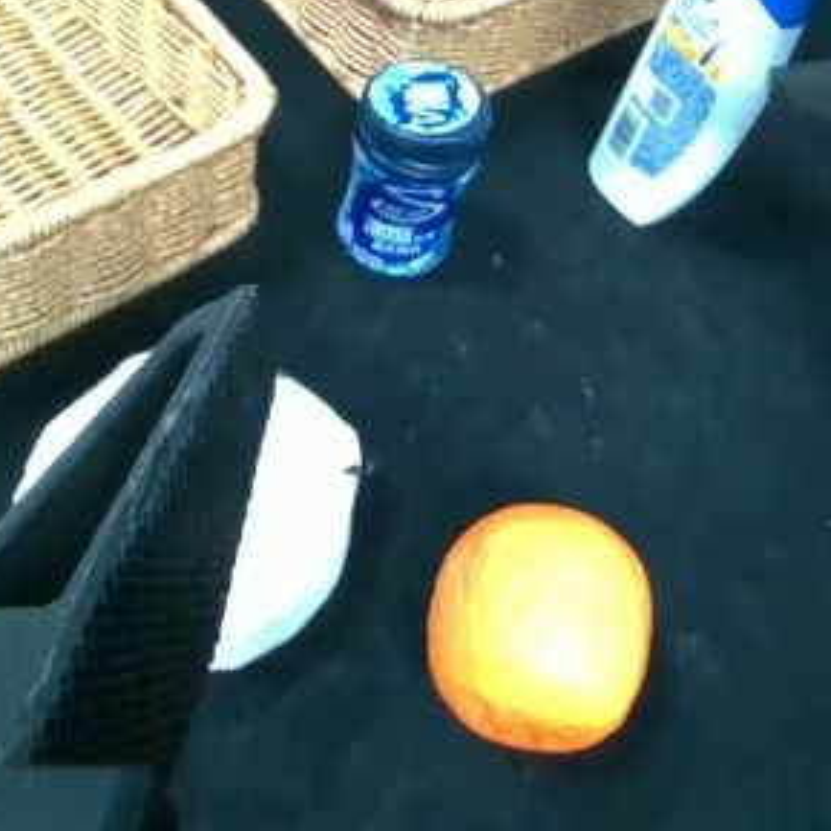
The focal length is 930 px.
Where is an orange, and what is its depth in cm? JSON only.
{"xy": [544, 631], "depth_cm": 27.0}
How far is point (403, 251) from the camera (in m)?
0.39
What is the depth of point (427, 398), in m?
0.37
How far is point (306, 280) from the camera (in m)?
0.39
